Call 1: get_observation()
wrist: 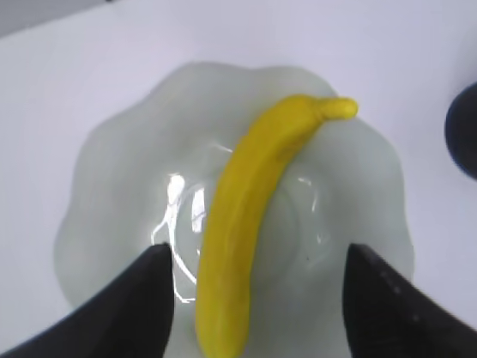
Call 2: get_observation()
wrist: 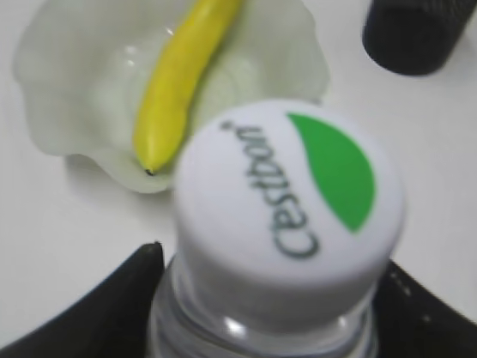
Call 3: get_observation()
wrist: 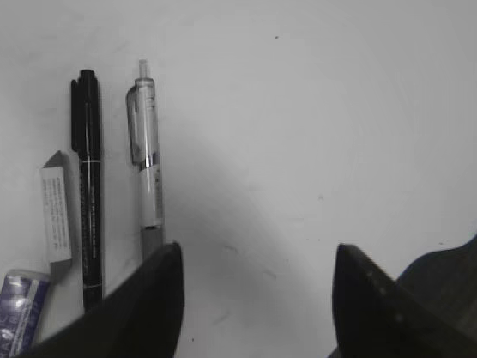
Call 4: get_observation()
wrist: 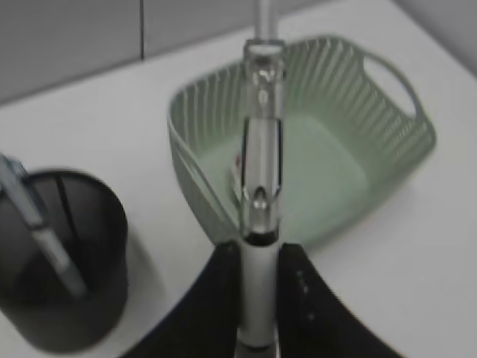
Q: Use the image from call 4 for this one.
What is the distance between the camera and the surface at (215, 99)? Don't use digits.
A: Three hundred fifty-three millimetres
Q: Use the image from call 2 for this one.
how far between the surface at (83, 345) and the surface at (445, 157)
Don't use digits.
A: Three hundred eleven millimetres
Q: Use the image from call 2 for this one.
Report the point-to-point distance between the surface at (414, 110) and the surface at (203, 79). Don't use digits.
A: One hundred seventy-five millimetres
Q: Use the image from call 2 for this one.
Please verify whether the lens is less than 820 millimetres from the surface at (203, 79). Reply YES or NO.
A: YES
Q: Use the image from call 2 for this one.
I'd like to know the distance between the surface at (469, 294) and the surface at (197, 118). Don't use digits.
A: Two hundred twenty-four millimetres
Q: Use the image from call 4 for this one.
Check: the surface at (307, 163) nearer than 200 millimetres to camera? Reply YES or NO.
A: NO
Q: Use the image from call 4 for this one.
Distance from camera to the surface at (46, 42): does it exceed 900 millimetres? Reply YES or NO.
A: NO
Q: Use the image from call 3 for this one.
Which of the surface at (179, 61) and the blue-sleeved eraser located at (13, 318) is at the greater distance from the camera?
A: The surface at (179, 61)
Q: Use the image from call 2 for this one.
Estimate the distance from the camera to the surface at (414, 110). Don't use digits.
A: Three hundred forty millimetres
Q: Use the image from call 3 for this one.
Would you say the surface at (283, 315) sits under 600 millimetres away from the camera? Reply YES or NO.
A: YES
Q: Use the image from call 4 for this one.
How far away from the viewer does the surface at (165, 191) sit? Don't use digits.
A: Three hundred fifty-nine millimetres
